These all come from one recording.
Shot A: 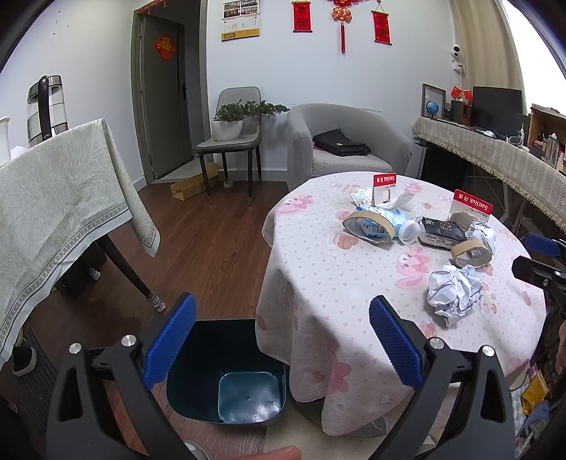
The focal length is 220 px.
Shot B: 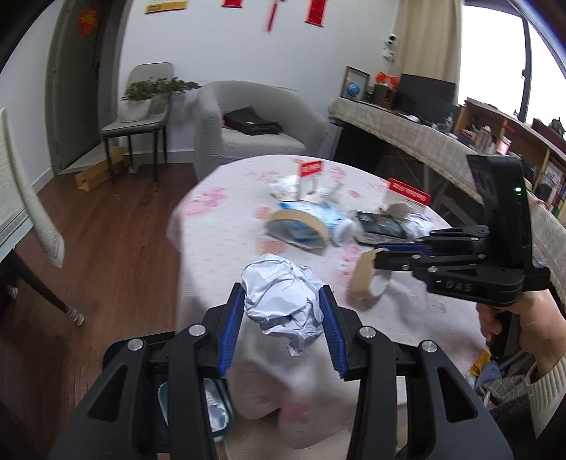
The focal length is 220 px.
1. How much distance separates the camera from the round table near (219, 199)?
271 millimetres.
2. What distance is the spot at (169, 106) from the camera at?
1144 millimetres.
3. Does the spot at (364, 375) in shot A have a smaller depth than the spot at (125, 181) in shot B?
Yes.
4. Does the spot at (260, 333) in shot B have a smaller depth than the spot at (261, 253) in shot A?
Yes.
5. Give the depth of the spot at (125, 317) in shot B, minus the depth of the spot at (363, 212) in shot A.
310 millimetres.
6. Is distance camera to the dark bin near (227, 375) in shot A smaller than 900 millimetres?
Yes.
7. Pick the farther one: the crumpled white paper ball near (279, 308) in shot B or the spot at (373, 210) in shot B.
The spot at (373, 210) in shot B.
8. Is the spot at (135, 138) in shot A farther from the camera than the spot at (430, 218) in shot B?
Yes.
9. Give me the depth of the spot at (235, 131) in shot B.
1147 millimetres.
